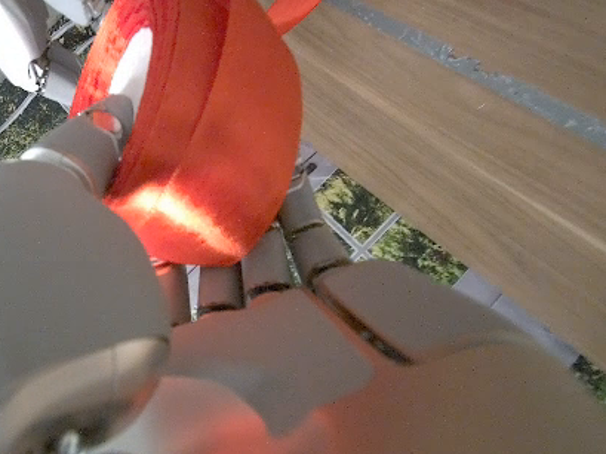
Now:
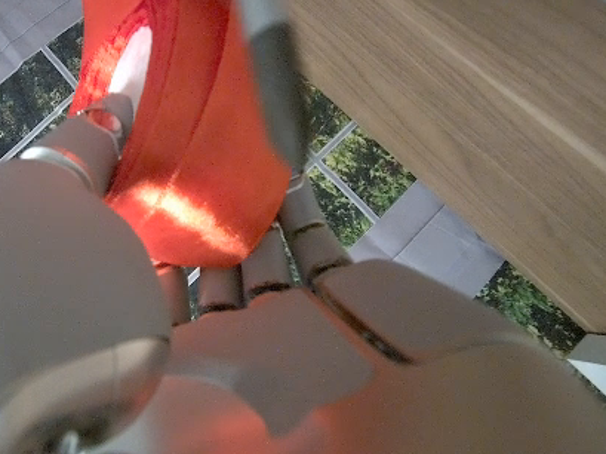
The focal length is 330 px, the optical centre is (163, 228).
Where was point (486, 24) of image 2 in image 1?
[508, 155]
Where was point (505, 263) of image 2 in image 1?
[581, 356]
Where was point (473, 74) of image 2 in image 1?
[505, 191]
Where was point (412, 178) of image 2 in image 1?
[463, 267]
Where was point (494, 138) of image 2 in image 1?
[538, 243]
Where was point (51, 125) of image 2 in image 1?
hidden
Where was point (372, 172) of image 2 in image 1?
[420, 262]
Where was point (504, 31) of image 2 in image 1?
[526, 162]
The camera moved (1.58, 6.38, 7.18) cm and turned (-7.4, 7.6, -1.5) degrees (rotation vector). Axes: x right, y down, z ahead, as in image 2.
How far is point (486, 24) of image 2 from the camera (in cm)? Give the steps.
Same point in image 1: (508, 155)
Lens distortion: small, but non-square pixels can throw off triangulation
Depth ≈ 29.8 cm
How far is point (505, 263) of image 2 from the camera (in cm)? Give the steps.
Same point in image 1: (581, 356)
Lens distortion: small, but non-square pixels can throw off triangulation
Depth ≈ 45.5 cm
